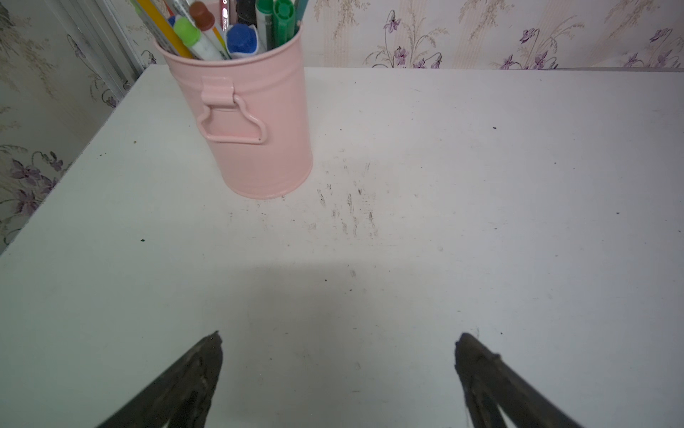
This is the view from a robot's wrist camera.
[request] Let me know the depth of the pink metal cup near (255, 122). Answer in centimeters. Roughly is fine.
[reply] 16
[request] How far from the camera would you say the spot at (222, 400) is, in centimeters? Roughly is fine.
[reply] 15
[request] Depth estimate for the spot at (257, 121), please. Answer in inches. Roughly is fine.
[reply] 6
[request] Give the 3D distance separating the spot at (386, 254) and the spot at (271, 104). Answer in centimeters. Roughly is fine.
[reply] 14
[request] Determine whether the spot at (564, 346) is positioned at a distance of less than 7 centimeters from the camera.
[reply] No.
